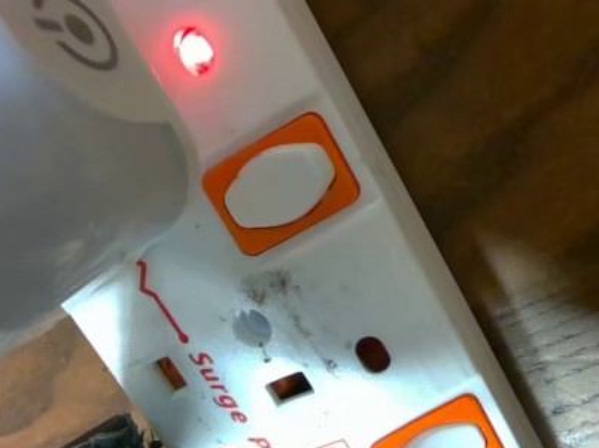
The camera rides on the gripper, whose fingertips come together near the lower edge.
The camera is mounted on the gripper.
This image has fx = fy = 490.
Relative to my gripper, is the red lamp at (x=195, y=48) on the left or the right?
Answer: left
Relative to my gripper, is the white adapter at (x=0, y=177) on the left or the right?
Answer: left
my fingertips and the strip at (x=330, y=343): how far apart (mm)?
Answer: 28
